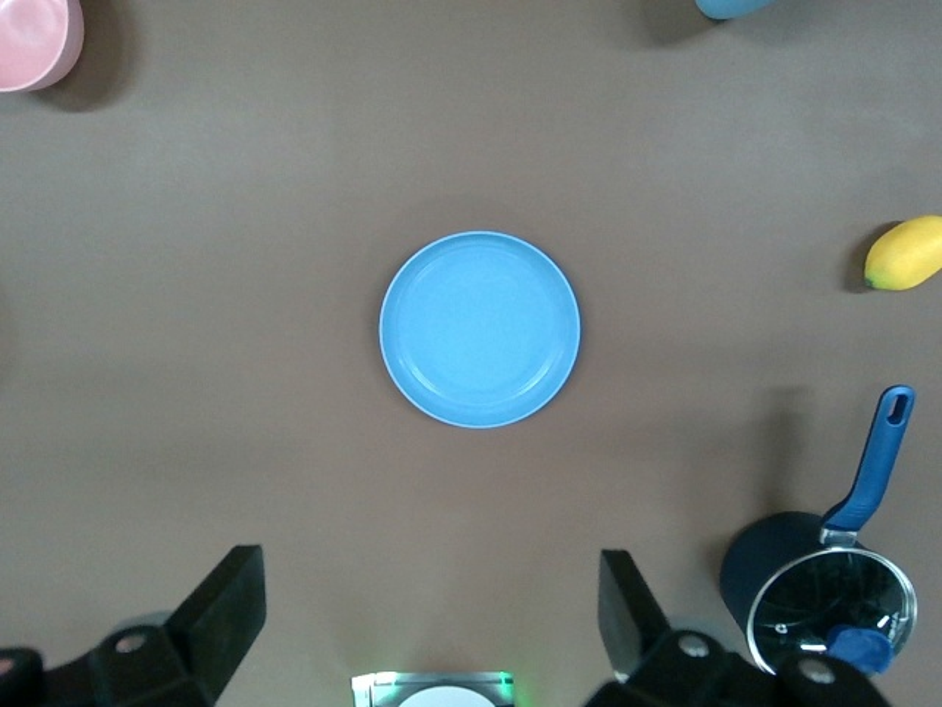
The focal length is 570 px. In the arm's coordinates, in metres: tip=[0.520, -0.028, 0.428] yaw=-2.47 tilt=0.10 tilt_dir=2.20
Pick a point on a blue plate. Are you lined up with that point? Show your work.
Blue plate: at (479, 317)
Spot straight below the gripper: (461, 326)
Gap right in the picture ≈ 0.019 m
Gap up in the picture ≈ 0.009 m
Picture right, in the arm's axes = (cos(yaw), sin(yaw)) = (cos(-2.47), sin(-2.47)) = (-0.783, -0.622)
Picture up, in the arm's axes = (-sin(yaw), cos(yaw)) = (0.622, -0.783)
Move = gap right · picture right + gap up · picture up = 0.019 · (-0.783, -0.622) + 0.009 · (0.622, -0.783) = (-0.009, -0.019) m
New position = tip + move = (0.520, -0.028) + (-0.009, -0.019) = (0.511, -0.047) m
Distance to move = √((-0.009)² + (-0.019)²) = 0.021 m
Lined up (within 0.02 m)? 0.021 ≥ 0.02, so no
